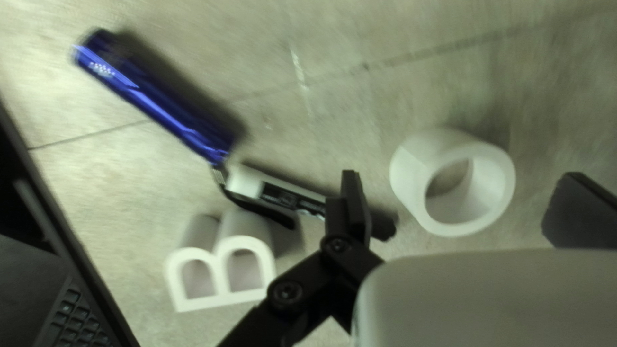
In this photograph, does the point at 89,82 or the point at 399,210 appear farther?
the point at 399,210

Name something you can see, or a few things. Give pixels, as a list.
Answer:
- white ring (411, 172)

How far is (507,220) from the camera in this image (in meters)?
0.27

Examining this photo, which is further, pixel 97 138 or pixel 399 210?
pixel 399 210

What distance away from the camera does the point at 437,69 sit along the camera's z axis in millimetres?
220

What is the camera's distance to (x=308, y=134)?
0.739 ft

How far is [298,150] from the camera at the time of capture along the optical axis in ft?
0.75

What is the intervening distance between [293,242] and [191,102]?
122mm

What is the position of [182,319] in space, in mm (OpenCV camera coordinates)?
(-98, 112, 266)

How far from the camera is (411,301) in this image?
7.2 centimetres

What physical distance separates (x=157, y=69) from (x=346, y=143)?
0.406ft

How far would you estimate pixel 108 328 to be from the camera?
0.860ft

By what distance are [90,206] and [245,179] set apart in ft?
0.34

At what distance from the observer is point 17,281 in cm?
42.8

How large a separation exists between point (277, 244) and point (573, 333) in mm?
204

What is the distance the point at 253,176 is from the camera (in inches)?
8.49

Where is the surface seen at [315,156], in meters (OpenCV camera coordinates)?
(0.005, -0.012, 0.232)
